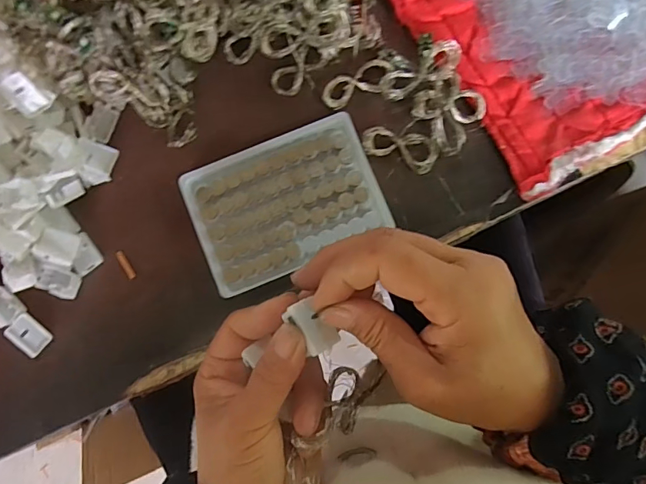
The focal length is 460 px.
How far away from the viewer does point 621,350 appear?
226 millimetres

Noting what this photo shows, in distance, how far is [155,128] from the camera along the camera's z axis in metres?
0.34

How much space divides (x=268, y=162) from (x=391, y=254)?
6.45 inches

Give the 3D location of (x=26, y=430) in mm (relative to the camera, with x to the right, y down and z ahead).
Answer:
(-209, 133, 305)

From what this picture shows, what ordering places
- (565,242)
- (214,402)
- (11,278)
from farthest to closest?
1. (565,242)
2. (11,278)
3. (214,402)

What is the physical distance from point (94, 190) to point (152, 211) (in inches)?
1.86

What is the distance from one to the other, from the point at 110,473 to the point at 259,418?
0.71 metres

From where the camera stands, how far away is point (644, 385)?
0.22 meters

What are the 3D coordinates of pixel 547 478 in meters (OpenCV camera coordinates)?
(0.106, 0.113, 0.223)

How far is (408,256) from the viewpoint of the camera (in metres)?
0.20

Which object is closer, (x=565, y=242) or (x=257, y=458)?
(x=257, y=458)

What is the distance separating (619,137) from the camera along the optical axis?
340 millimetres

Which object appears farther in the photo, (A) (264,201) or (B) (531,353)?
(A) (264,201)

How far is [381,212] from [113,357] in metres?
0.22

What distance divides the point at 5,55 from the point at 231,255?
0.629ft

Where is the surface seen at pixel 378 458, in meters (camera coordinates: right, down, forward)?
(0.032, 0.126, 0.266)

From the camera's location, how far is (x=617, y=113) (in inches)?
13.48

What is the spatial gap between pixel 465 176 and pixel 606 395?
0.569 ft

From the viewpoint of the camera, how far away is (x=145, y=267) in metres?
0.33

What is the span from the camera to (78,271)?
318 mm

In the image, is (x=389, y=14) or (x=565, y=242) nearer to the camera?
(x=389, y=14)

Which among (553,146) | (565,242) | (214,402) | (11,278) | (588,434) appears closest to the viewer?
(588,434)

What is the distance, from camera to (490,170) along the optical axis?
1.112 feet
